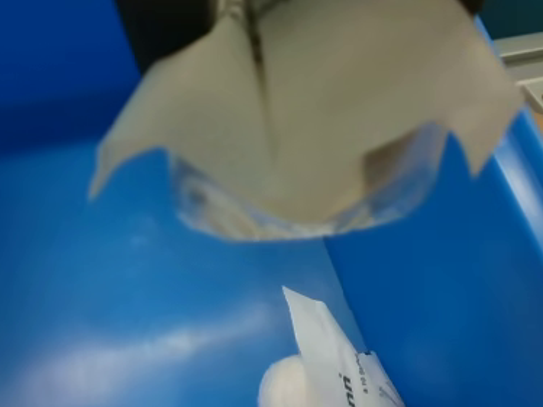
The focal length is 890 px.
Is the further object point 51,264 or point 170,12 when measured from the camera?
point 51,264

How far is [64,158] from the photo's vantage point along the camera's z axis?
0.335m

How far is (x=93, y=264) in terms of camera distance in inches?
12.42

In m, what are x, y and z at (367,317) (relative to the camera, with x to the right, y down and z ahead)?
(0.033, 0.039, 0.309)

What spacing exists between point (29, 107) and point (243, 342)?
0.377ft

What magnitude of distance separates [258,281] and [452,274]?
9.1cm

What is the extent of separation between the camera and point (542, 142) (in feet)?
0.716

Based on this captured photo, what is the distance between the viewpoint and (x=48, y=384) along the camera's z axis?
0.289 meters

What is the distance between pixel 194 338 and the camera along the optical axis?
306 millimetres

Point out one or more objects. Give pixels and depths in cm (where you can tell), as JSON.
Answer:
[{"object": "blue bin", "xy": [542, 325], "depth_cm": 21.6}, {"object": "packet", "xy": [323, 91]}]

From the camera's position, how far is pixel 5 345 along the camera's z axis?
29.4cm

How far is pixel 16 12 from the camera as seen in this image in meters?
0.282

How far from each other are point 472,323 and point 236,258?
10.6cm

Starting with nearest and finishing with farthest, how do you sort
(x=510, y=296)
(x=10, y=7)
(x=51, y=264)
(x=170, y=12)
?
(x=170, y=12)
(x=510, y=296)
(x=10, y=7)
(x=51, y=264)

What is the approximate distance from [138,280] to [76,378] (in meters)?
0.042

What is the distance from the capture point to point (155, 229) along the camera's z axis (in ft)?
1.075

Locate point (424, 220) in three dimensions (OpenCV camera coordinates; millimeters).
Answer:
(44, 5, 258)

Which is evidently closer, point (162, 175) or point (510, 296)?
point (510, 296)
